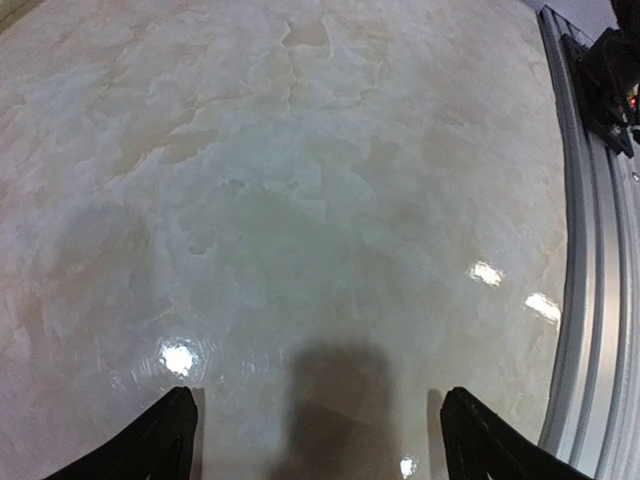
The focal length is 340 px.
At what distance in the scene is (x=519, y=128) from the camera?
191 mm

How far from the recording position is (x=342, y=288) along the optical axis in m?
0.13

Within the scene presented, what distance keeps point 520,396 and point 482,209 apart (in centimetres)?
9.0

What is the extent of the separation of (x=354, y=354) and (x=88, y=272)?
0.10m

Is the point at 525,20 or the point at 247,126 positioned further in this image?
the point at 525,20

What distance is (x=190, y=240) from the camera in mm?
122

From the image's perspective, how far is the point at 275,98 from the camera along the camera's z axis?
15.9cm

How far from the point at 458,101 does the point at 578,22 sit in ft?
1.52

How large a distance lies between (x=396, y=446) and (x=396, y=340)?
1.59 inches

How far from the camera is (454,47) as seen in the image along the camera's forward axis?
0.22 metres

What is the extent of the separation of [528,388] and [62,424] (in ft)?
0.62

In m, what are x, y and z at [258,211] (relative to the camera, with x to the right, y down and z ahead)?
(-0.023, -0.009, 0.132)

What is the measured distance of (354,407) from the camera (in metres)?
0.11

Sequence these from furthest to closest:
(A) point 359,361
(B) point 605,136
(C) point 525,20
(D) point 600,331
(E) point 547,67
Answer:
(C) point 525,20 → (E) point 547,67 → (B) point 605,136 → (D) point 600,331 → (A) point 359,361

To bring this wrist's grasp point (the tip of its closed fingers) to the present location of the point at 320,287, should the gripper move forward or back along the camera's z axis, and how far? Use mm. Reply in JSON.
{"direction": "forward", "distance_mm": 32}

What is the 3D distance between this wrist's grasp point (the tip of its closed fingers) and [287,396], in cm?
1.7

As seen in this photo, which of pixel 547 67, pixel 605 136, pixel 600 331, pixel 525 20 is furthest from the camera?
pixel 525 20

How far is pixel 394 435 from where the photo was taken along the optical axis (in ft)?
0.35

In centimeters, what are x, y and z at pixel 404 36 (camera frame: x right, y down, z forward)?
(6.1, -14.0, 20.7)

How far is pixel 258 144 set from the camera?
0.15 meters

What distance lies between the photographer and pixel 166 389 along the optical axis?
0.326 feet

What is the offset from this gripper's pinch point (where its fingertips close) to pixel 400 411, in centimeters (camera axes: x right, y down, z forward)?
(3.0, 1.2, 1.7)

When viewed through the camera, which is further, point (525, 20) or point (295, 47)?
point (525, 20)

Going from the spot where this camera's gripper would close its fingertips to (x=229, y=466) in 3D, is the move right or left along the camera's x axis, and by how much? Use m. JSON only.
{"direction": "left", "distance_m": 0.030}

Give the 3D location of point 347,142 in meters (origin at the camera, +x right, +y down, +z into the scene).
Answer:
(0.014, -0.043, 0.155)
